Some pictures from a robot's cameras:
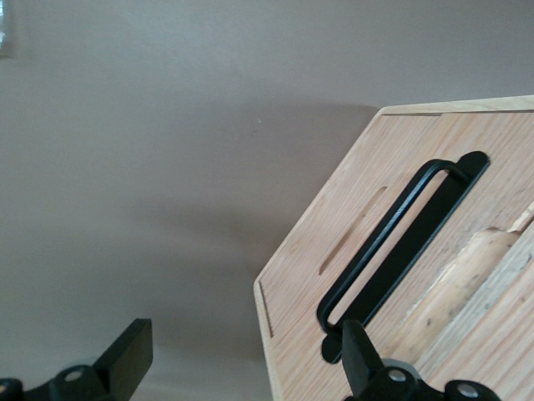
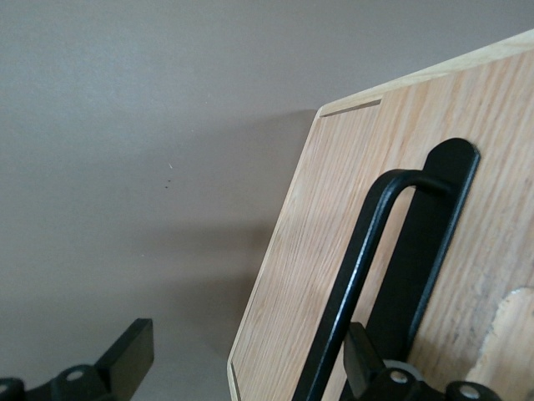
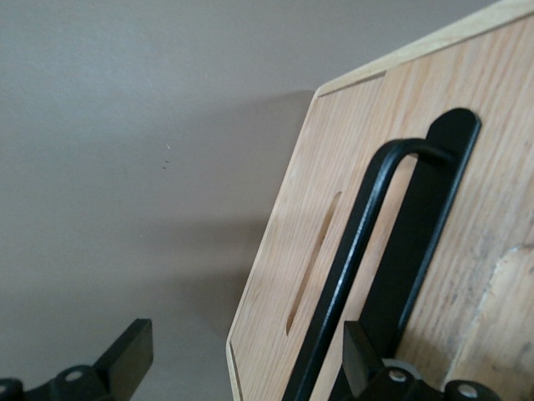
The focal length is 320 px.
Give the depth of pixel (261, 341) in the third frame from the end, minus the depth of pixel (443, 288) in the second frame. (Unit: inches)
16.3
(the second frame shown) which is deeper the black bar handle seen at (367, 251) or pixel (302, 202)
pixel (302, 202)
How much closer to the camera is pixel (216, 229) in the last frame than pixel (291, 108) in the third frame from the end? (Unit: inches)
3.1
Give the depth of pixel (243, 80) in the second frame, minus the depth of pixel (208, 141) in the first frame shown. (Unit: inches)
-3.7
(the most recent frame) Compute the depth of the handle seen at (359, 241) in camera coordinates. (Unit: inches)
5.3
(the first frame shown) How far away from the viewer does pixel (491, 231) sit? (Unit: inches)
8.6
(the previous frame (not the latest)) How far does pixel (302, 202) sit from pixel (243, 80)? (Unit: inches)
6.0
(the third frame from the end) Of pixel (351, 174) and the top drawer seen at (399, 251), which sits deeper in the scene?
pixel (351, 174)
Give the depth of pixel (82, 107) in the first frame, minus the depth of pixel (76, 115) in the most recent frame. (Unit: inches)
3.6
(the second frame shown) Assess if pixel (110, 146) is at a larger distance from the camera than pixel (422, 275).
Yes
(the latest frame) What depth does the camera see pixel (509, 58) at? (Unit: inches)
5.4
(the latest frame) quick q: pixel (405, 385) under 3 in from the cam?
No
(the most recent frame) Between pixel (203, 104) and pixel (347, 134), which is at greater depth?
pixel (203, 104)
